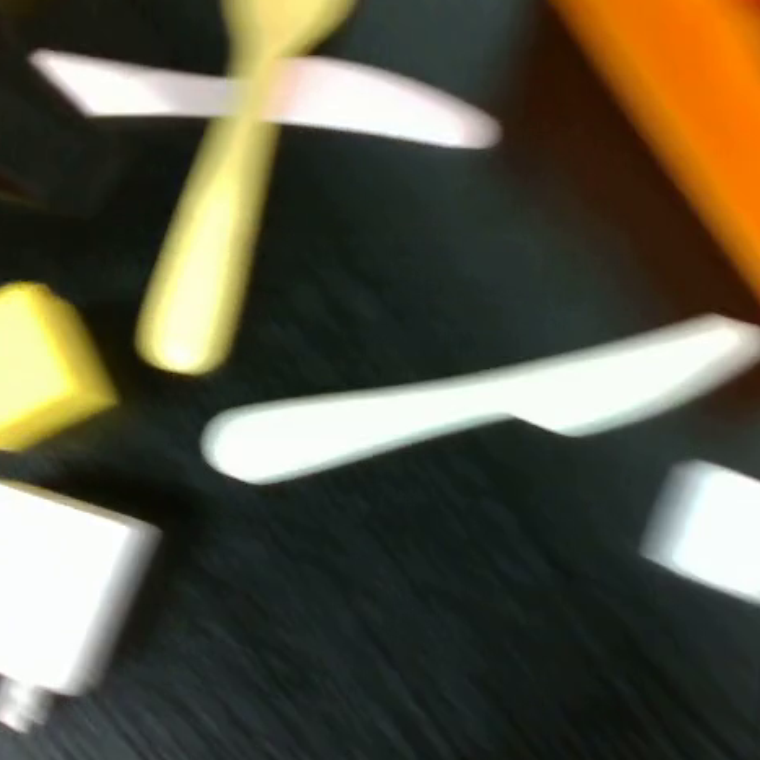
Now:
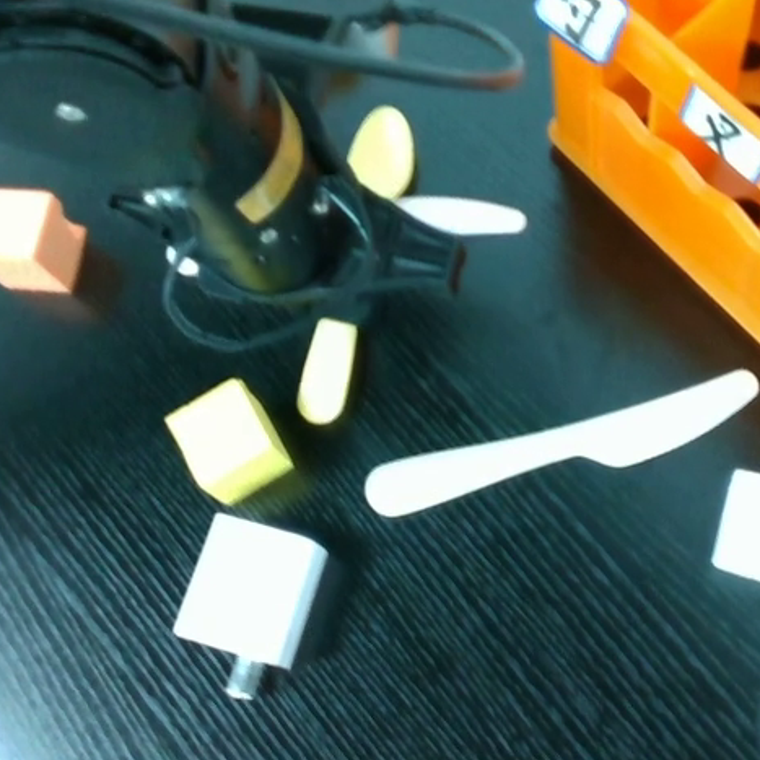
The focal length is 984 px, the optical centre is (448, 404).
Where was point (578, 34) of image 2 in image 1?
out of view
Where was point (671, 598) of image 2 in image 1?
[599, 603]
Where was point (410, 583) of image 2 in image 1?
[268, 576]
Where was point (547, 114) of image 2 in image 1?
out of view
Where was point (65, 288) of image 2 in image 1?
out of view
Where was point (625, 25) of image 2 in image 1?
out of view
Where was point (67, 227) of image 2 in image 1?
out of view
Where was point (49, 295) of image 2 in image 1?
out of view
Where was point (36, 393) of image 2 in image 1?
out of view
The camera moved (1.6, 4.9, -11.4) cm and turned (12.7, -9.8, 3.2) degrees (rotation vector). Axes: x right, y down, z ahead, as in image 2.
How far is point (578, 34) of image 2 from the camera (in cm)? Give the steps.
Match in image 1: out of view, so can't triangulate
Depth by eye ≈ 35.7 cm
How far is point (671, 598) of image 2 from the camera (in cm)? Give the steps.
Match in image 1: (599, 603)
Lens distortion: small
Corrected for the turn = (599, 603) rotated by (-12.7, 9.8, -3.2) degrees = (816, 845)
Shift in y = 845 − 598 = 247 px
Pixels from centre = 845 − 404 = 441 px
Depth = (focal length × move down − pixels from centre × move ahead) ÷ shift = (984 × 4.9 − 441 × (-11.4)) ÷ 247 = (4821.6 − (-5027.4)) ÷ 247 = 9849 ÷ 247 = 39.9 cm
